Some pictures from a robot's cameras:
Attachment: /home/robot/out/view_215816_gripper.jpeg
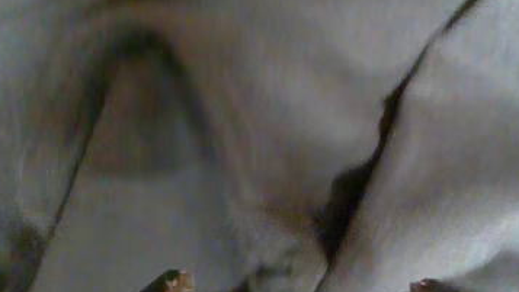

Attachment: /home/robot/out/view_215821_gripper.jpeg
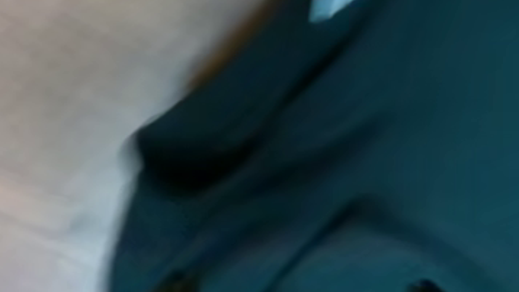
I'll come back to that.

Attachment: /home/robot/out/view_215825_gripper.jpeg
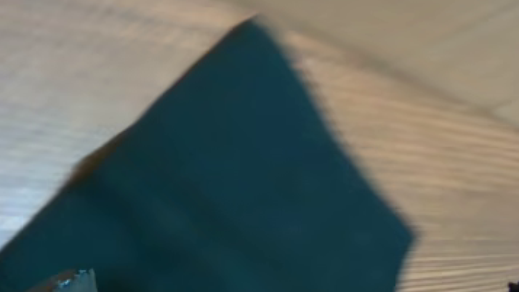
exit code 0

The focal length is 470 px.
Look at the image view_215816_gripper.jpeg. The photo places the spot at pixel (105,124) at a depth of 15 cm.
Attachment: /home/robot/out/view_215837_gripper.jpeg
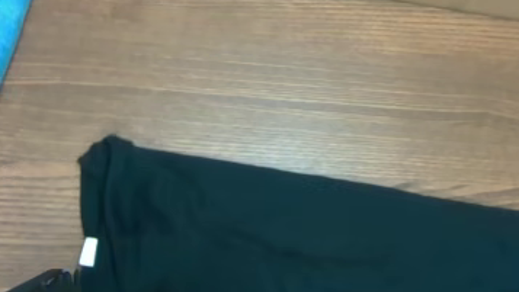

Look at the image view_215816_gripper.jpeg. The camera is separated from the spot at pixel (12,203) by 15 cm.
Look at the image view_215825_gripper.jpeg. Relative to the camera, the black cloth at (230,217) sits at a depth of 21 cm.
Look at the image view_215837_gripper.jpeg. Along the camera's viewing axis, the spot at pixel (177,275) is 48 cm out.
